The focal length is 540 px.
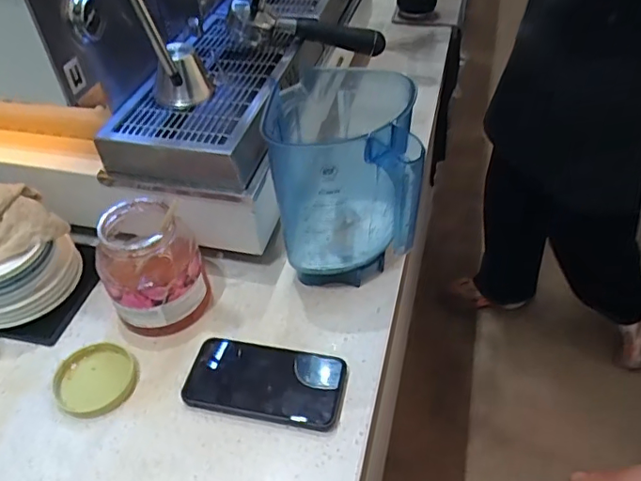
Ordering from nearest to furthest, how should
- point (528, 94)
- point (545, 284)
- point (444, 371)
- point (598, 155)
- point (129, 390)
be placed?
point (129, 390), point (528, 94), point (598, 155), point (444, 371), point (545, 284)

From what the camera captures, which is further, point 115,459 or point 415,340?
point 415,340

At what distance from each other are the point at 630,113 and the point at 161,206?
96.3 centimetres

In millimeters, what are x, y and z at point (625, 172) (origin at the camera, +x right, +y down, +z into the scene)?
(717, -160, 1272)

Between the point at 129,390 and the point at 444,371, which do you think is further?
the point at 444,371

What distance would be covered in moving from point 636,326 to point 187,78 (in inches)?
50.84

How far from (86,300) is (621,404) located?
4.120 feet

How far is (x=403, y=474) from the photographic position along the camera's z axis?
117.5cm

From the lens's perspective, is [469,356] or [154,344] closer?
[154,344]

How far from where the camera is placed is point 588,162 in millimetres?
1262

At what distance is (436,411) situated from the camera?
1.320 meters

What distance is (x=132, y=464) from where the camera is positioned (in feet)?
1.665

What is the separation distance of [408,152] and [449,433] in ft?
3.257

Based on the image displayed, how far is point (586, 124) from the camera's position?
3.716ft

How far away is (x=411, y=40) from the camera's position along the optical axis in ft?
3.449

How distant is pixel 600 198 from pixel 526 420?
586 millimetres

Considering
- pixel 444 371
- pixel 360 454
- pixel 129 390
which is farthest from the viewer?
pixel 444 371

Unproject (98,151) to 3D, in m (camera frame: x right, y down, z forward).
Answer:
(-0.259, -0.104, 0.631)

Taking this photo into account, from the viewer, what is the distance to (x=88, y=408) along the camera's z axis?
543mm

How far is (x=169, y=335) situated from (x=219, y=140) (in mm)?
227

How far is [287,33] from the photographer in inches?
28.61

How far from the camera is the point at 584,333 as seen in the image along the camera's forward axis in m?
1.433

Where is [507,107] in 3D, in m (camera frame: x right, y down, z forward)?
(0.411, -0.293, 1.192)
